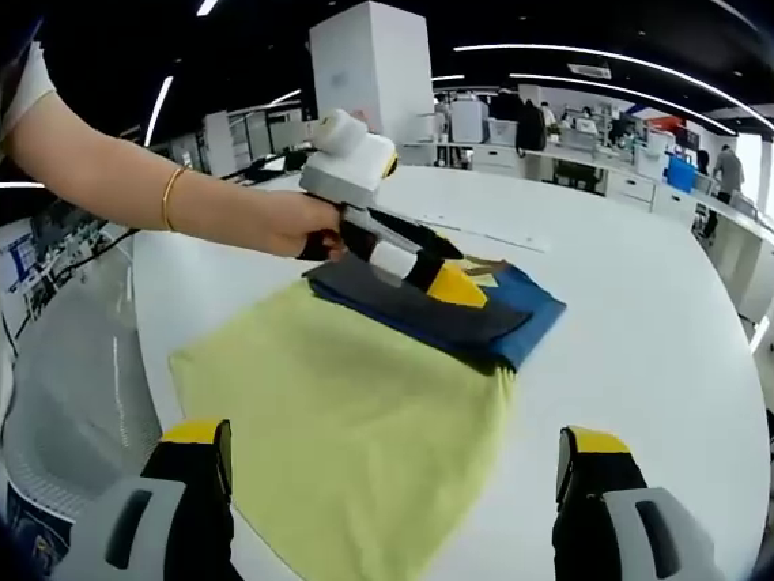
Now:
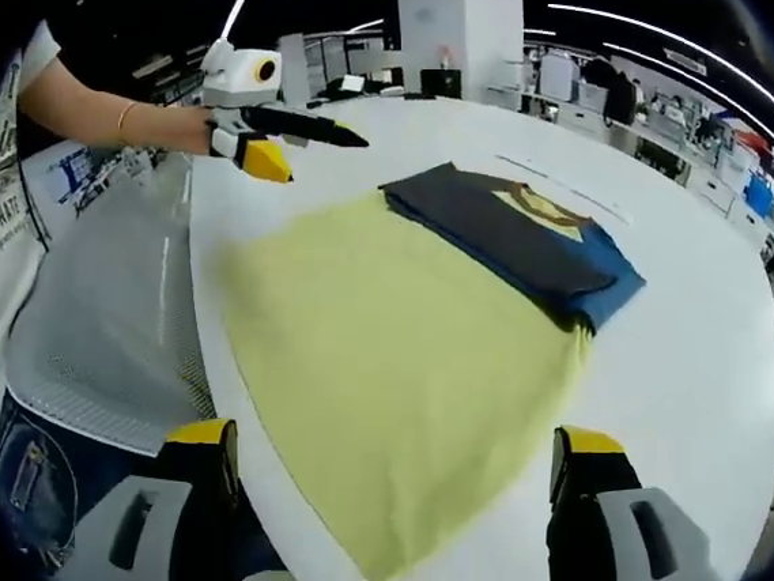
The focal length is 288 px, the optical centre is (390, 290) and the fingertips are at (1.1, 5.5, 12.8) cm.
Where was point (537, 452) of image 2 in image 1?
[482, 492]
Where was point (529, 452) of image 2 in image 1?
[473, 493]
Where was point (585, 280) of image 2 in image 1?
[502, 324]
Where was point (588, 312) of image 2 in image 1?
[506, 355]
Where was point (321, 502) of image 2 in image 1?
[298, 561]
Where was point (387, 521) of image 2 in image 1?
[357, 568]
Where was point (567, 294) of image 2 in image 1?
[485, 342]
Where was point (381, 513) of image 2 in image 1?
[350, 563]
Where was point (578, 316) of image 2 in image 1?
[498, 359]
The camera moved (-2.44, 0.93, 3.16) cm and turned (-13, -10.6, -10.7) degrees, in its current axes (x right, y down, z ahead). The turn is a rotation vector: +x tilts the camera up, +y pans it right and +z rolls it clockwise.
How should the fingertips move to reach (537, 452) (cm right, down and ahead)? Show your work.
Same point in image 1: (482, 492)
Lens distortion: too large to triangulate
Depth by eye: about 14.9 cm
Right of the camera: about 9.6 cm
Down from the camera: about 10.6 cm
Offset = (right, down, depth) - fingertips = (9.6, 10.6, 14.9) - (1.1, 5.5, 12.8) = (8.5, 5.1, 2.1) cm
Between the fingers? no
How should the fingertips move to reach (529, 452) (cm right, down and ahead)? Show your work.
Same point in image 1: (473, 493)
Lens distortion: too large to triangulate
Depth by eye: about 14.9 cm
Right of the camera: about 9.0 cm
Down from the camera: about 10.5 cm
Offset = (right, down, depth) - fingertips = (9.0, 10.5, 14.9) - (1.1, 5.5, 12.8) = (7.9, 5.0, 2.1) cm
Between the fingers? no
